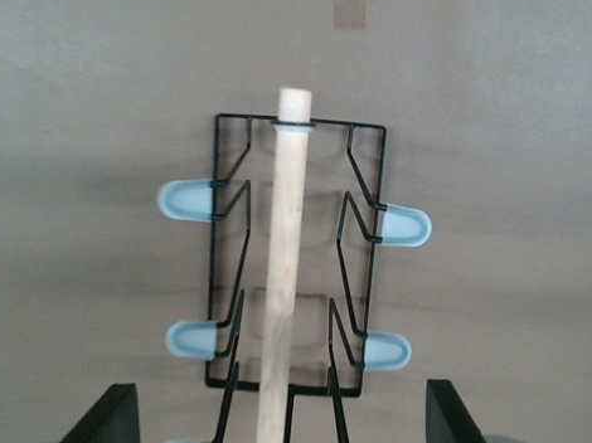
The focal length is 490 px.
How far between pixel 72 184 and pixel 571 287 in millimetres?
413

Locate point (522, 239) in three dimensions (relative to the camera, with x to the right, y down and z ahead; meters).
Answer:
(0.183, 0.015, 0.387)

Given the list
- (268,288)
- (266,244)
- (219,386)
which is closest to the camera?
(268,288)

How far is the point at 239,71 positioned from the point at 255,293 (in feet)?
0.583

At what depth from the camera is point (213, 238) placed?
39.5 cm

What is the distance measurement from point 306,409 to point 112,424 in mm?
316

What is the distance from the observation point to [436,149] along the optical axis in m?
0.375

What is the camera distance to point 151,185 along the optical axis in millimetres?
390

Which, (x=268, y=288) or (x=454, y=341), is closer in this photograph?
(x=268, y=288)

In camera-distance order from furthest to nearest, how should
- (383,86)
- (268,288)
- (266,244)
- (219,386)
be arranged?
(219,386) > (266,244) > (383,86) > (268,288)

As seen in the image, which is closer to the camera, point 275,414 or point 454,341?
point 275,414

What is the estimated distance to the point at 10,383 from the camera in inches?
16.99

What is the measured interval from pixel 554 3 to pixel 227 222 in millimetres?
299

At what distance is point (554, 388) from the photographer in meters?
0.413

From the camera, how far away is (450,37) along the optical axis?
0.357 metres

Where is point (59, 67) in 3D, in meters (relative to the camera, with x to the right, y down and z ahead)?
(-0.180, -0.118, 0.374)

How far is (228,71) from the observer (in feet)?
1.211

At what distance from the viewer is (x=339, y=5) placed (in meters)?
0.356

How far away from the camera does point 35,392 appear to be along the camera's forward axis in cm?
43.2

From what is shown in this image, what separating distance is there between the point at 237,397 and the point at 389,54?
30.9 centimetres

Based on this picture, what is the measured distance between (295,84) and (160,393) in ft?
0.931

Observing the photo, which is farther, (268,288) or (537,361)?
(537,361)

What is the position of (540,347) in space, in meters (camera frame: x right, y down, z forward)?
(0.207, 0.107, 0.406)
